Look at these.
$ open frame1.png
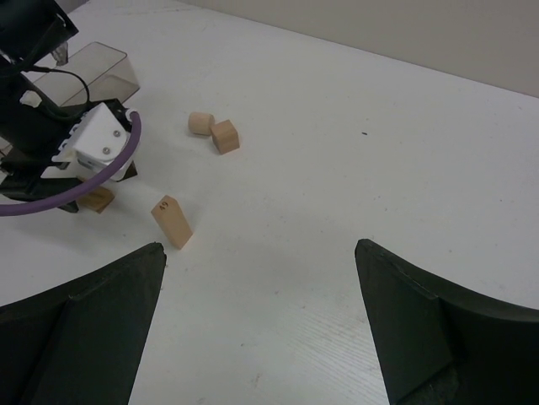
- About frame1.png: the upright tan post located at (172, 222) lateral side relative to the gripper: Left
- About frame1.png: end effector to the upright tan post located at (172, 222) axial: 12.8 cm
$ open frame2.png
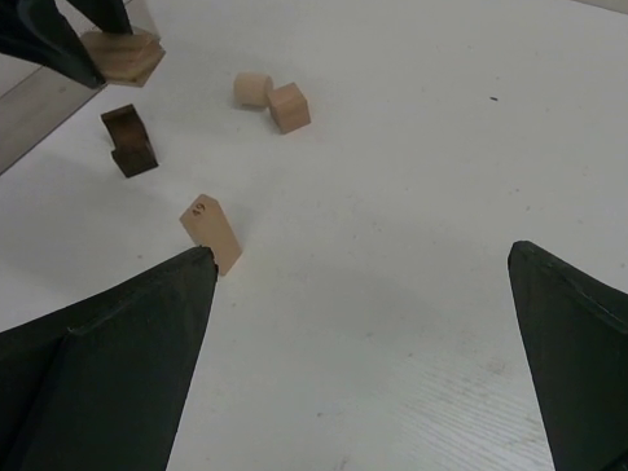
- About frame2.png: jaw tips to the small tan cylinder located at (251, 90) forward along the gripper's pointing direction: 30.3 cm
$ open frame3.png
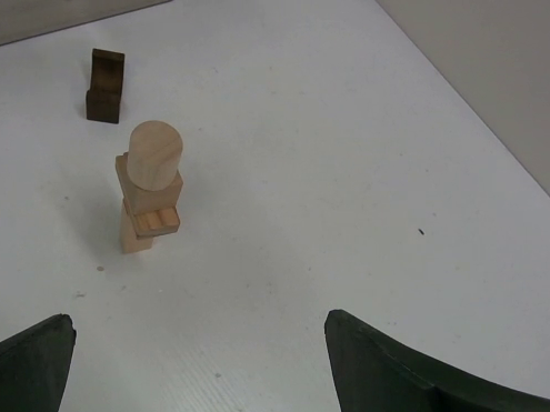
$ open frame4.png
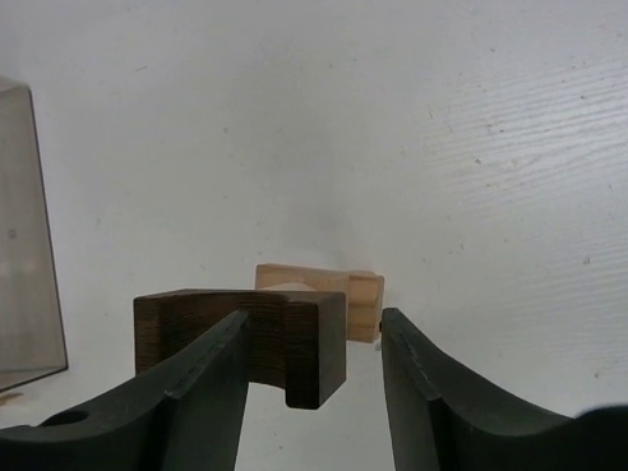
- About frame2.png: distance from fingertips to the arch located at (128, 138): 39.4 cm
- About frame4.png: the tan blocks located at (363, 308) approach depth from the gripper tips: 4.6 cm
